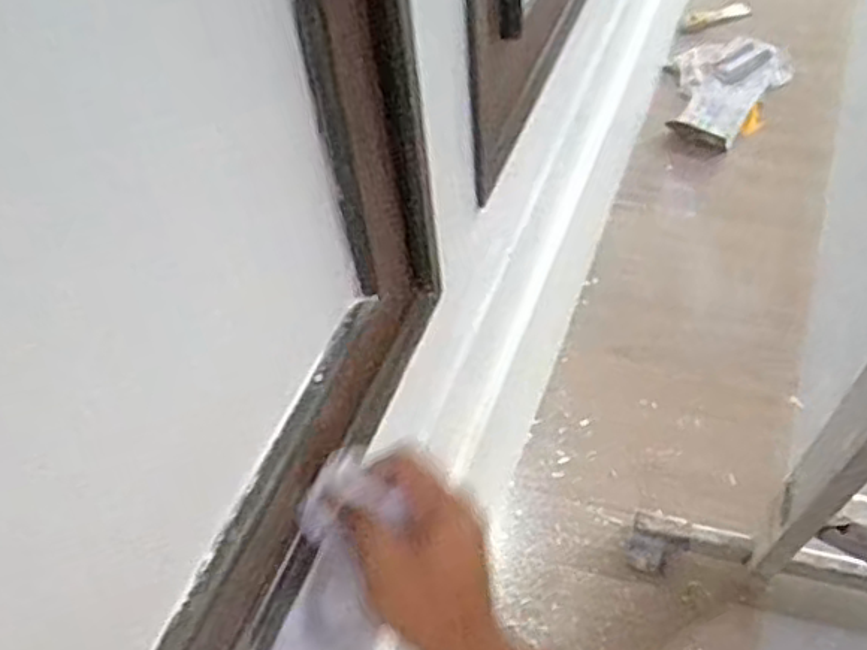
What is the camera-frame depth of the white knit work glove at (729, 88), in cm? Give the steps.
Opposite edges: (669, 69), (790, 69)
Physical size across the view ≈ 19.3 cm
Size in the image = 790 - 669 = 121 px
Focal length ≈ 890 px
Distance = focal length * physical size / size in the image = 890 * 19.3 / 121 = 142.0 cm
